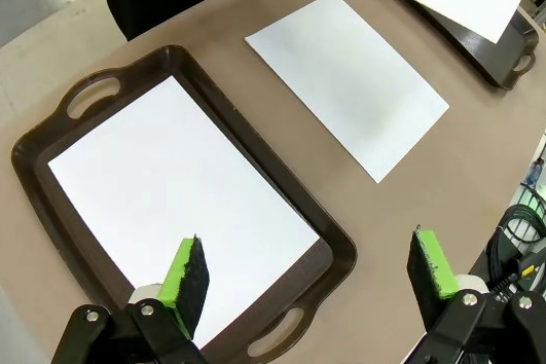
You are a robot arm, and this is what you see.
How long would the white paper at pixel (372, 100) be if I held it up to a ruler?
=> Maybe 0.296 meters.
